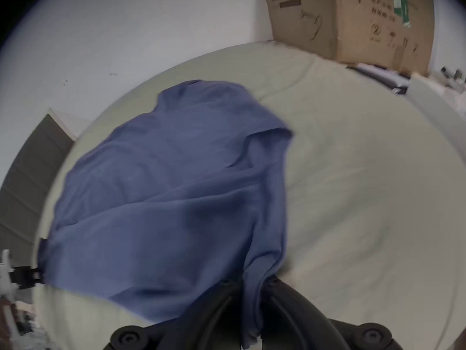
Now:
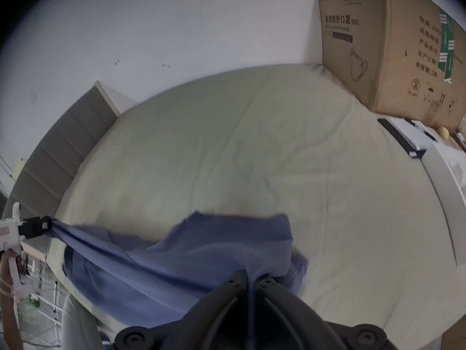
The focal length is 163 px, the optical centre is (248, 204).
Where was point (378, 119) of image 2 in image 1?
[347, 67]
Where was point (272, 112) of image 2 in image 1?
[227, 77]
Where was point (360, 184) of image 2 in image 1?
[355, 116]
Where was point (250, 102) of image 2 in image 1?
[201, 77]
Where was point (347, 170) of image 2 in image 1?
[333, 105]
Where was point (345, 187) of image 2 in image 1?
[339, 120]
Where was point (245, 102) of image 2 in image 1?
[195, 78]
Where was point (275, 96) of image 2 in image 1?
[228, 66]
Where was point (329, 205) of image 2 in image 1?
[329, 141]
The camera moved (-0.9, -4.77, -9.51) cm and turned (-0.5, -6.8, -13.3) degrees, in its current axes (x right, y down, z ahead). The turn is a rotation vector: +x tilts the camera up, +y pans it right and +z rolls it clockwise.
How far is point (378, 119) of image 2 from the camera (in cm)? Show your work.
In image 1: (347, 67)
Lens distortion: too large to triangulate
Depth ≈ 32.7 cm
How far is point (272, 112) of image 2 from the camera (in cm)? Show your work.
In image 1: (227, 77)
Lens distortion: too large to triangulate
Depth ≈ 39.5 cm
